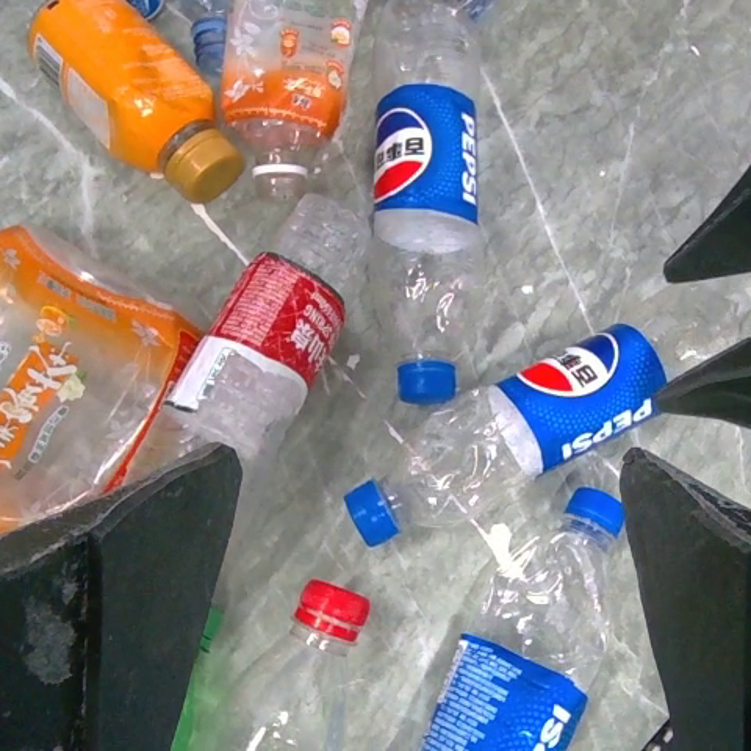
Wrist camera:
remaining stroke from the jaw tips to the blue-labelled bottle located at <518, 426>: 4.3 in
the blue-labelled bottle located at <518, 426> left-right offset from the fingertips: Right 1.4 in
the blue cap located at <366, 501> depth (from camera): 12.6 in
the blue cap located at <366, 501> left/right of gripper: Left
